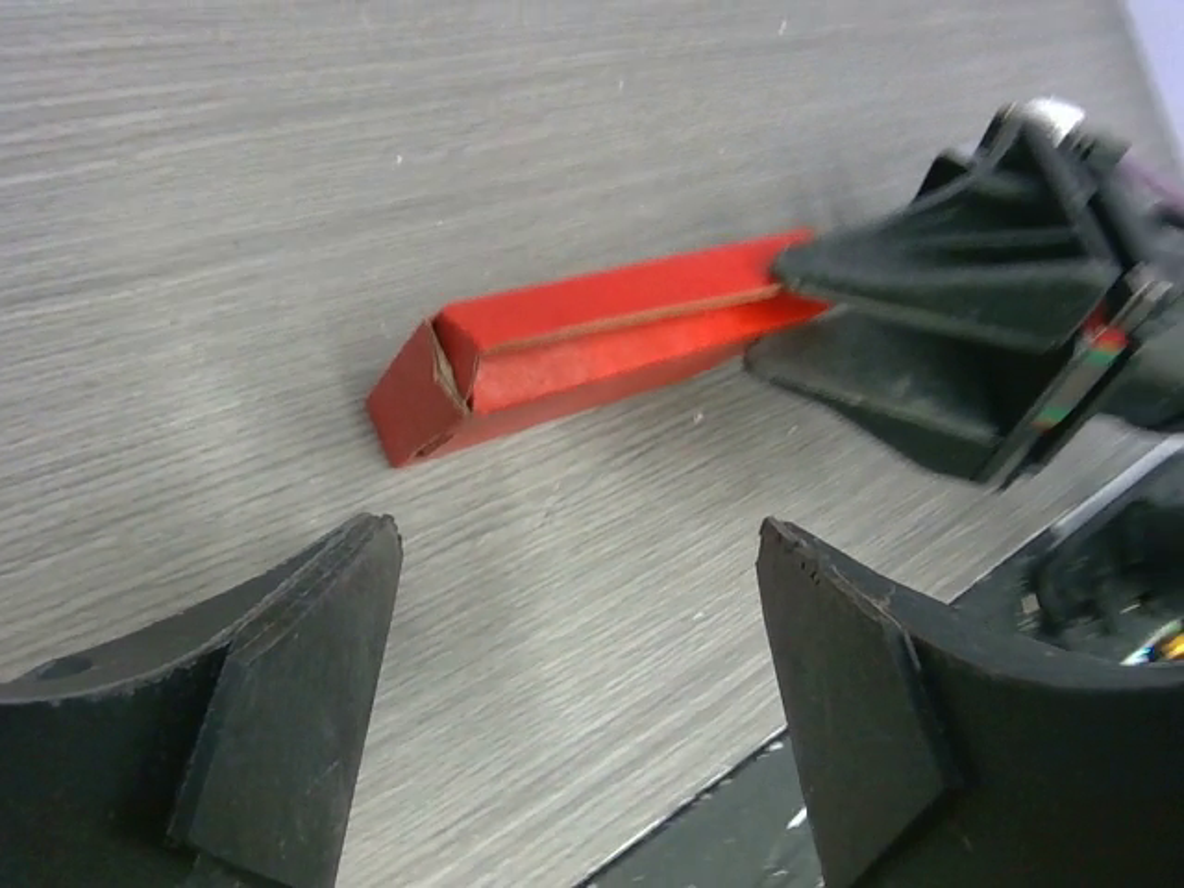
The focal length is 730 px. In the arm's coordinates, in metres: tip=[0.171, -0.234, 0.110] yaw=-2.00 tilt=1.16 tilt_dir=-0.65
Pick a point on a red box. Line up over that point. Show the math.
Red box: pixel (507, 361)
Going straight down, the gripper lands at: (442, 566)
Gap right in the image ≈ -0.011 m, ignoring height (the point only appears right of the landing spot because of the viewpoint)
Gap up in the image ≈ 0.041 m
Image right, in the arm's axes = (cos(yaw), sin(yaw)) = (cos(-2.00), sin(-2.00)) = (-0.416, -0.909)
Image up, in the arm's axes = (-sin(yaw), cos(yaw)) = (0.909, -0.416)
Move = gap right · image right + gap up · image up = -0.011 · (-0.416, -0.909) + 0.041 · (0.909, -0.416) = (0.042, -0.007) m
New position = tip + move = (0.171, -0.234) + (0.042, -0.007) = (0.213, -0.241) m
Length of the move = √(0.042² + (-0.007)²) = 0.043 m
Lined up already (within 0.02 m)? 0.043 ≥ 0.02, so no
